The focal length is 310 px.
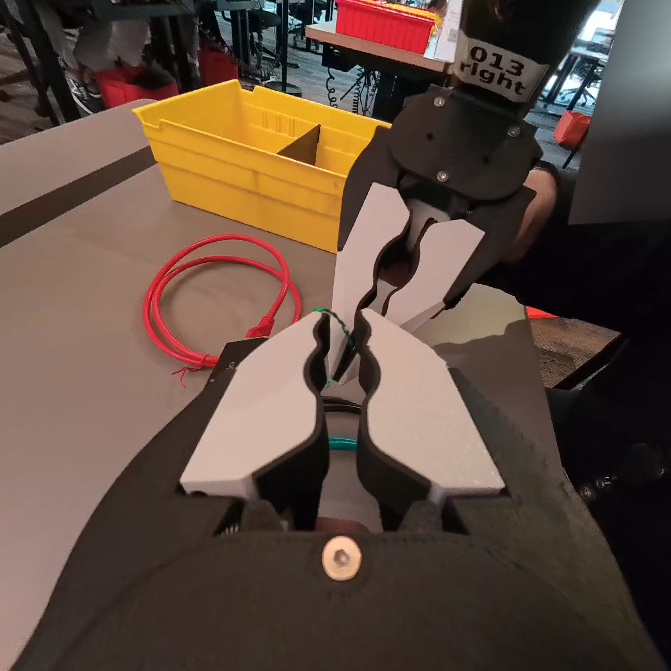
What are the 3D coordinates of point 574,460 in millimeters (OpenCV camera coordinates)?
(210, 110, 267)

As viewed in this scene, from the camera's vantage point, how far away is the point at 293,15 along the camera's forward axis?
477.9 cm

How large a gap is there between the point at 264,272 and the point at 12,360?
0.225m

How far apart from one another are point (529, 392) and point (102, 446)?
363 mm

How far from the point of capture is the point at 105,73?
2.107 m

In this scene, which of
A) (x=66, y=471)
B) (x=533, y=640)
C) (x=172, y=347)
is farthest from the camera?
(x=172, y=347)

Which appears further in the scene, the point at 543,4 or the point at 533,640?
the point at 543,4

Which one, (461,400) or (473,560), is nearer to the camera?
(473,560)

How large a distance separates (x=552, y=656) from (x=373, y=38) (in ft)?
6.148

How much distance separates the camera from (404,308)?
5.90 inches

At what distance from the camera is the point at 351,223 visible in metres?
0.160

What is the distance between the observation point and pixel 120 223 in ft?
1.265

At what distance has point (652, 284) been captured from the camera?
0.830 feet

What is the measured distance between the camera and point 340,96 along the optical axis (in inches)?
143.64

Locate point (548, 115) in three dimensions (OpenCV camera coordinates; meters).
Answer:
(3.094, -3.173, 4.520)

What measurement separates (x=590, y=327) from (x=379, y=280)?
1.809 meters

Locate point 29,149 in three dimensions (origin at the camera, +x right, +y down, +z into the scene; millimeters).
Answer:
(-438, -267, 469)

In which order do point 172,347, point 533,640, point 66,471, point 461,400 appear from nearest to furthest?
point 533,640, point 461,400, point 66,471, point 172,347

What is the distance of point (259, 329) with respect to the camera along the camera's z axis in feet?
0.824

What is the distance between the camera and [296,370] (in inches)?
3.65

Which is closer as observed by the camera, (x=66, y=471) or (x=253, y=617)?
(x=253, y=617)

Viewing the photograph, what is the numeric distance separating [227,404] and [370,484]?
41 millimetres

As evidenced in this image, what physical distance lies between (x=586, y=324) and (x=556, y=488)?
6.724 ft
